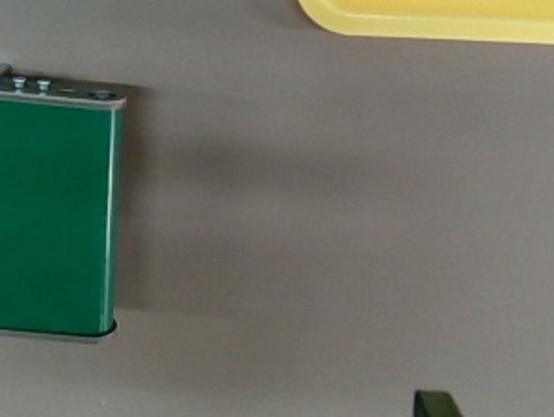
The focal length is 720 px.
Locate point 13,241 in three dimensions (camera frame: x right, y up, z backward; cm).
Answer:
(-15.9, -1.9, -43.3)

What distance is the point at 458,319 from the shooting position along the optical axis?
54.8 cm

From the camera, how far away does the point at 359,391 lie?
1.877 ft

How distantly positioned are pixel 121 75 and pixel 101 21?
0.037 m

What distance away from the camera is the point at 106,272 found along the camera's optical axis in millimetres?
449

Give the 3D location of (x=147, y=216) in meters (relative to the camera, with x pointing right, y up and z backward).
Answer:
(-0.091, -0.005, -0.504)

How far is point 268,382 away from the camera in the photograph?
56.6 centimetres

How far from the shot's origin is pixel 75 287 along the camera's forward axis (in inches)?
17.67

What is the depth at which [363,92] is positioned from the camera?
1.546 feet

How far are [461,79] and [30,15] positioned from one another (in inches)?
11.07

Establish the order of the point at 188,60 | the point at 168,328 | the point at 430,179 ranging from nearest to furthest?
the point at 188,60 < the point at 430,179 < the point at 168,328

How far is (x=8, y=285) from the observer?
445mm

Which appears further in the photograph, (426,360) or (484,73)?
(426,360)

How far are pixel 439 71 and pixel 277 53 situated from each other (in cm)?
10.6

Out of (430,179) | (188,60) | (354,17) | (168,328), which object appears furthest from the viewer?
(168,328)

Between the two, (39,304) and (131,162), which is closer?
(39,304)

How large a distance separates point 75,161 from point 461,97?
251 millimetres

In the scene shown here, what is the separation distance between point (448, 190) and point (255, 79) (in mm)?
156

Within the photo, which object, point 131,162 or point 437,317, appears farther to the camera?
point 437,317

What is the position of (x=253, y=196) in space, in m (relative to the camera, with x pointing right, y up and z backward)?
(-0.016, 0.009, -0.500)

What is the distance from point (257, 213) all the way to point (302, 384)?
149 millimetres

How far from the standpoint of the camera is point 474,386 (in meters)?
0.573

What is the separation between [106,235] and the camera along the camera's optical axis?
438 mm
